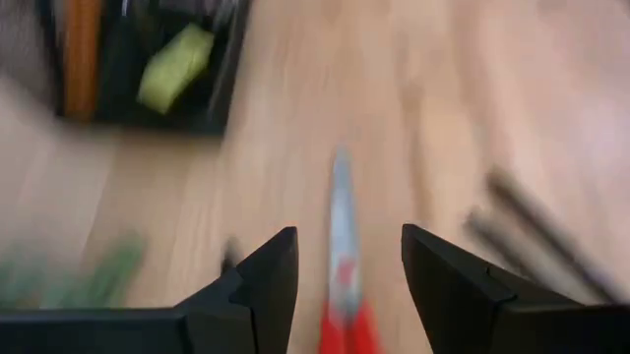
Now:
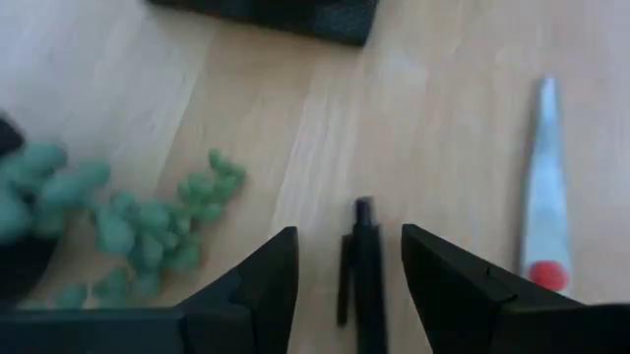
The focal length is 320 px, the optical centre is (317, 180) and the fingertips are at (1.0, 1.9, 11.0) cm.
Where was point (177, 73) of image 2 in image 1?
[91, 177]
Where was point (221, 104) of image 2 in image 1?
[126, 196]
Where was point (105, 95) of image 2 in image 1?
[35, 202]
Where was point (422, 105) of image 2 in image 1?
[265, 180]
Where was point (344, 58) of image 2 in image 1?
[210, 153]
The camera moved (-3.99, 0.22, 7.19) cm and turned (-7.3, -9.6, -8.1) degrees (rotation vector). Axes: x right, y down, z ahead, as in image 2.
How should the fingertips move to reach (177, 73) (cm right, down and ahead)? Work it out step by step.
Match in image 1: (91, 177)
Lens distortion: small
Corrected for the turn = (91, 177) rotated by (7.3, 9.6, 8.1) degrees = (166, 112)
Disparity in y = 112 - 73 = 39 px
Pixels from centre = 112 - 180 = -68 px
Depth = (focal length * move down - pixels from centre * move ahead) / disparity = (320 * 0.22 - (-68) * 7.19) / 39 = (70.4 - (-488.92)) / 39 = 559.32 / 39 = 14.3 cm
Right of the camera = (x - centre x) * depth / focal length = (177 - 317) * 14.3 / 320 = -6.3 cm
Down from the camera = (y - centre y) * depth / focal length = (73 - 180) * 14.3 / 320 = -4.8 cm
From the fingertips = (right, down, depth) - fingertips = (-6.3, -4.8, 14.3) - (1.0, 1.9, 11.0) = (-7.3, -6.7, 3.3) cm
Would closing now pinch that exact spot? no
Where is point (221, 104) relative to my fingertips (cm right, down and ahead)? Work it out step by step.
Match in image 1: (126, 196)
Lens distortion: small
Corrected for the turn = (126, 196) rotated by (7.3, 9.6, 8.1) degrees = (194, 134)
Disparity in y = 134 - 104 = 30 px
Pixels from centre = 134 - 180 = -46 px
Depth = (focal length * move down - pixels from centre * move ahead) / disparity = (320 * 0.22 - (-46) * 7.19) / 30 = (70.4 - (-330.74)) / 30 = 401.14 / 30 = 13.4 cm
Right of the camera = (x - centre x) * depth / focal length = (221 - 317) * 13.4 / 320 = -4.0 cm
Down from the camera = (y - centre y) * depth / focal length = (104 - 180) * 13.4 / 320 = -3.2 cm
From the fingertips = (right, down, depth) - fingertips = (-4.0, -3.2, 13.4) - (1.0, 1.9, 11.0) = (-5.0, -5.1, 2.4) cm
Would closing now pinch that exact spot? no
